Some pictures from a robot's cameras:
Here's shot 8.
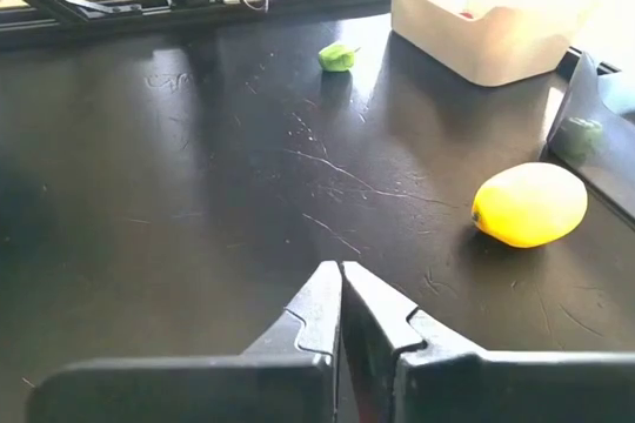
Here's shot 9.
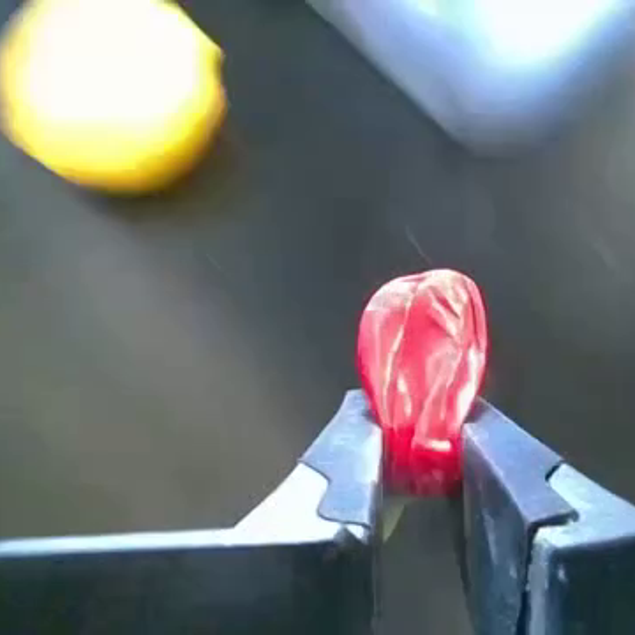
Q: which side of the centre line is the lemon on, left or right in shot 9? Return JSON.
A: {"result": "left"}
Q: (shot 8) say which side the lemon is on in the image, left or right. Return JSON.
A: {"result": "right"}
